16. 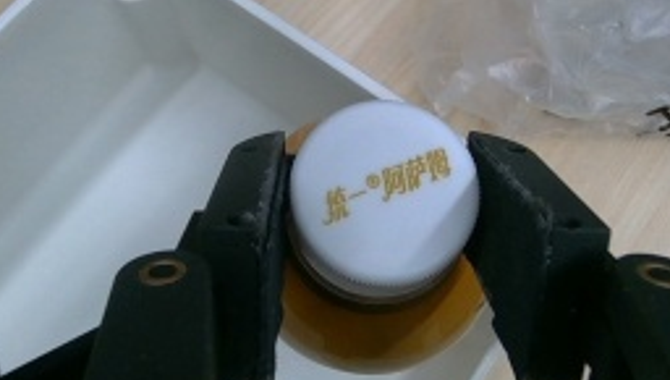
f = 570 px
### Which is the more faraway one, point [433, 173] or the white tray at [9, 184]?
Farther: the white tray at [9, 184]

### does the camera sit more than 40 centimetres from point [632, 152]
nope

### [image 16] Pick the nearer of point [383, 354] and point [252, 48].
point [383, 354]

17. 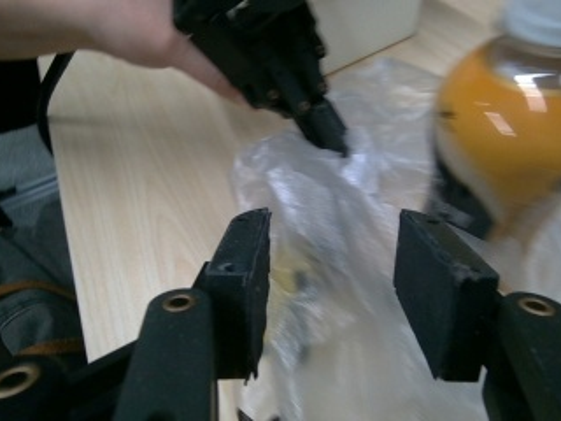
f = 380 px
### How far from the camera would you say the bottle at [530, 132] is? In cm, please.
Close to 10.9 centimetres.

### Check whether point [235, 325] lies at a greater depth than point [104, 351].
nope

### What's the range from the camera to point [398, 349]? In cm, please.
Depth: 19.5 centimetres.

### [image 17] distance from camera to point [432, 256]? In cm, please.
It's about 8.1 centimetres away.

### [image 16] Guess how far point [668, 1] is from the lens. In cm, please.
Looks like 19.2 centimetres.

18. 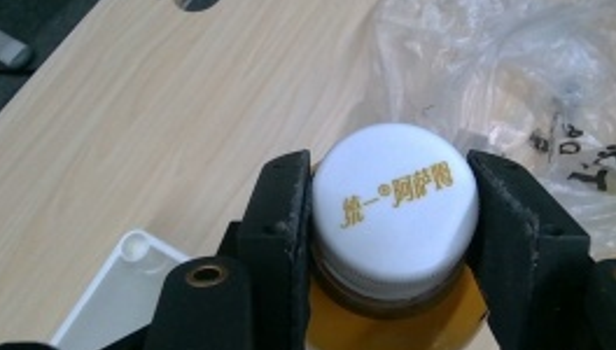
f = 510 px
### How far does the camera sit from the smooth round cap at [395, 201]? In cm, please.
The camera is 8.9 centimetres from the smooth round cap at [395, 201].

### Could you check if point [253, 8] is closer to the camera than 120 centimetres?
yep

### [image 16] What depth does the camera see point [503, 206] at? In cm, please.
It's roughly 8.6 centimetres from the lens.

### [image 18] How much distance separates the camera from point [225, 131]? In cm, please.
41.9 centimetres or so.

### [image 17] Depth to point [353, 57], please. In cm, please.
Depth: 35.0 centimetres.

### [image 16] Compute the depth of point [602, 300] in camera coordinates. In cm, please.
7.2 centimetres, roughly.

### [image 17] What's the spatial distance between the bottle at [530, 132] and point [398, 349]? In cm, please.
Estimated: 12.9 centimetres.

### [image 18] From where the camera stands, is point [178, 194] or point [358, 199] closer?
point [358, 199]

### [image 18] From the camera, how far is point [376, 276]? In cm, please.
Around 8.5 centimetres.

